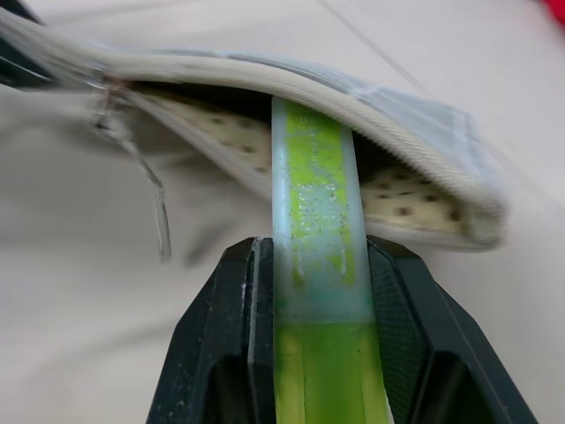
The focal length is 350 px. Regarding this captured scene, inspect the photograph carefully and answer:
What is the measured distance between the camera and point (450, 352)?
58 millimetres

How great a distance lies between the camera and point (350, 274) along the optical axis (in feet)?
0.277

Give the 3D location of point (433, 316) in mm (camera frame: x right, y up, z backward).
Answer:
(28, -19, -63)

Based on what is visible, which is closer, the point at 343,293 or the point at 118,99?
the point at 343,293

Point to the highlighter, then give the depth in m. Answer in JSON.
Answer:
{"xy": [316, 264], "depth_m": 0.086}

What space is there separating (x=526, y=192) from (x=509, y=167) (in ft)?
0.060

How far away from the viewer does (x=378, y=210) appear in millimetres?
106

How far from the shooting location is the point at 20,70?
126 mm

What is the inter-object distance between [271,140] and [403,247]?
0.159 ft

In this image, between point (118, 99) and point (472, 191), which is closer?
point (472, 191)

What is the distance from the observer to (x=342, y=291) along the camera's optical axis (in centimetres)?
8.3

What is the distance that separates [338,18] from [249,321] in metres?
0.292

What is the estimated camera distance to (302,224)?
91 millimetres

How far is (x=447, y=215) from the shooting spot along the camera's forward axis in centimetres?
9.7

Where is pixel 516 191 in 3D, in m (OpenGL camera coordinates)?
(0.130, 0.011, -0.188)

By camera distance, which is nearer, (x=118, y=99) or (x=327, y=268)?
(x=327, y=268)

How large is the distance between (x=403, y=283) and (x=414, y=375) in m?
0.018

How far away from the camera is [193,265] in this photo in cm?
15.4
